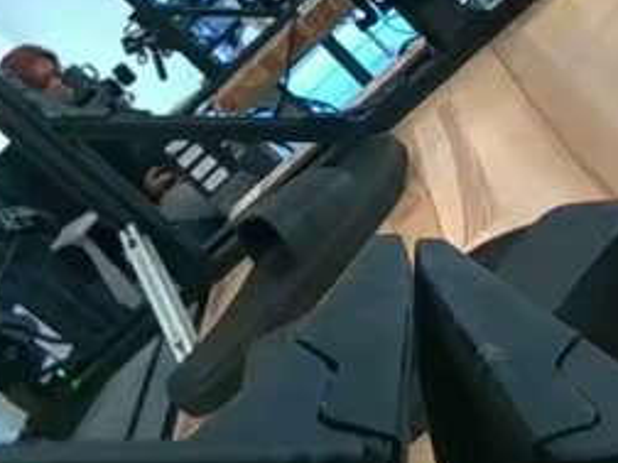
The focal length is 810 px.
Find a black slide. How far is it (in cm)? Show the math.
Location: (310, 226)
Endpoints: (169, 388), (386, 136)
Apparent size = sqrt((386 - 169)^2 + (388 - 136)^2) = 333 px
Real size: about 26.2 cm
Depth = focal length * real size / apparent size = 810 * 26.2 / 333 = 63.7 cm
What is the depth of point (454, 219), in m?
0.544
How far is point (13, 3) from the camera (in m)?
3.950
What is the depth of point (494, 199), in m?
0.522
